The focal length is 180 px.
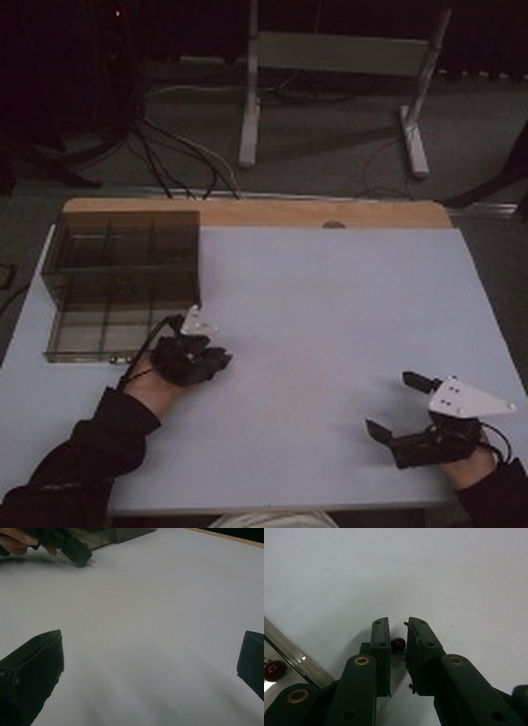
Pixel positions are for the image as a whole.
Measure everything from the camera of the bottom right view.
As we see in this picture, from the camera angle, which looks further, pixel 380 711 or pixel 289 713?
pixel 380 711

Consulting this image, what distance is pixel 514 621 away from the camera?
136 mm

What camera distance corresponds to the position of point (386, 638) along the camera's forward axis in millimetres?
78

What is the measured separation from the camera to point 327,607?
117mm

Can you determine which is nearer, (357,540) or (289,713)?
(289,713)

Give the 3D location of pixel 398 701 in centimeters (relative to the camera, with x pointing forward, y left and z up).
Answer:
(10.0, -0.1, -4.2)

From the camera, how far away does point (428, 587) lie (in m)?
0.137

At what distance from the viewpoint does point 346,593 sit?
0.406ft

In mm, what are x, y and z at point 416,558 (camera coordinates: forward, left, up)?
(148, -16, 56)

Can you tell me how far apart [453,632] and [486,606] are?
3.6 cm

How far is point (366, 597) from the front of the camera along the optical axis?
0.125 meters

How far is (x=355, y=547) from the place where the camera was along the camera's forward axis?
14.3 cm

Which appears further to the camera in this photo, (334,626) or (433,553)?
(433,553)

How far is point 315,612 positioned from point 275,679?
47mm

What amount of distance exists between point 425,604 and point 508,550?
10.3cm

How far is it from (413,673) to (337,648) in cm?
5.1

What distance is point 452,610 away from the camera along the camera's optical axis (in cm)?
13.2
